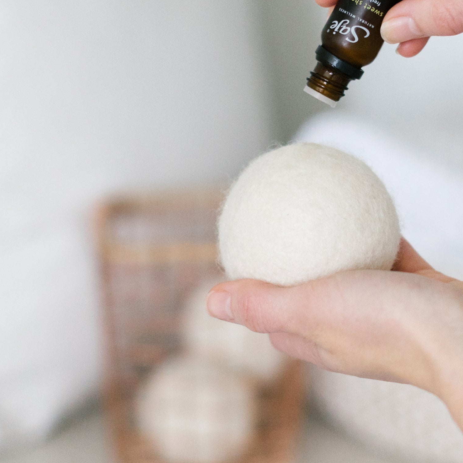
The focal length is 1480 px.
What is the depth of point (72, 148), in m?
0.937
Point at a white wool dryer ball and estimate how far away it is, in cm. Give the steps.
Location: (306, 217)
Endpoints: (219, 225), (394, 211)
Span in pixels = sqrt((394 - 219)**2 + (225 - 211)**2) = 176 px
True span ~ 8.2 cm
Depth = focal length * true span / span in pixels = 1480 * 8.2 / 176 = 69.0 cm
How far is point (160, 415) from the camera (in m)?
0.915
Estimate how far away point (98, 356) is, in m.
0.966
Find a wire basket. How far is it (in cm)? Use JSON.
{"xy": [152, 328], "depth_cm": 95.7}
